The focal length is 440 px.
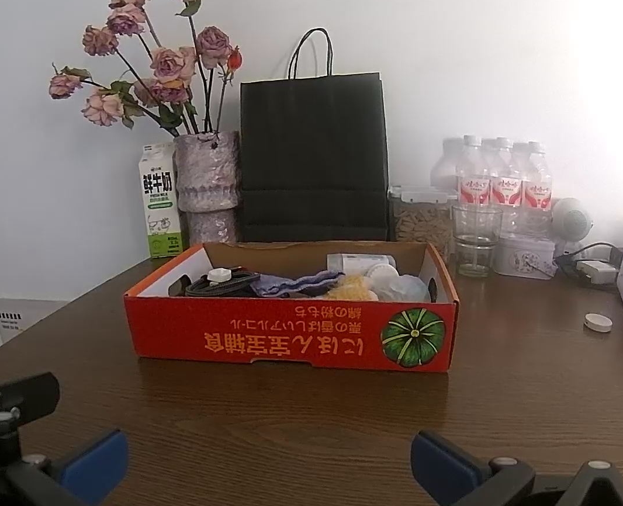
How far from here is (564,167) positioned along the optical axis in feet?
2.390

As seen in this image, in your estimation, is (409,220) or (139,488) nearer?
(139,488)

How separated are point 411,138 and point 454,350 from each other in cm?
48.1

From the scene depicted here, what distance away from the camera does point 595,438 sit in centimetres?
27.4

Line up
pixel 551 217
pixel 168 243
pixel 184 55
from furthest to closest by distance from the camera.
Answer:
pixel 168 243 → pixel 551 217 → pixel 184 55

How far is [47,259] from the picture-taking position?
3.464 feet

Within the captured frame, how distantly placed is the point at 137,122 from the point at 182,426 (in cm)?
78.8

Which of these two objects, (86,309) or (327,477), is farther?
(86,309)

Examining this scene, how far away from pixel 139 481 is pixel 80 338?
29.6 centimetres

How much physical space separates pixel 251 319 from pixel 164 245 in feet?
1.693

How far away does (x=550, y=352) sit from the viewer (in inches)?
16.44

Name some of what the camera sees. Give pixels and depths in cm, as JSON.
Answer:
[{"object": "small white cap", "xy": [599, 323], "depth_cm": 46.2}]

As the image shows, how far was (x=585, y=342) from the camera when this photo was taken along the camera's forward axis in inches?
17.03

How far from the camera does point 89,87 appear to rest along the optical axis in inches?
35.58

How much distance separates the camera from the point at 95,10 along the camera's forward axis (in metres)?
0.849

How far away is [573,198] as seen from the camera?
735 millimetres

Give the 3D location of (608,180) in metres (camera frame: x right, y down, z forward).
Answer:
(0.586, -0.170, 0.709)

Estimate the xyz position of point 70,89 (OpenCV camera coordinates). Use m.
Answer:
(-0.447, -0.337, 0.705)
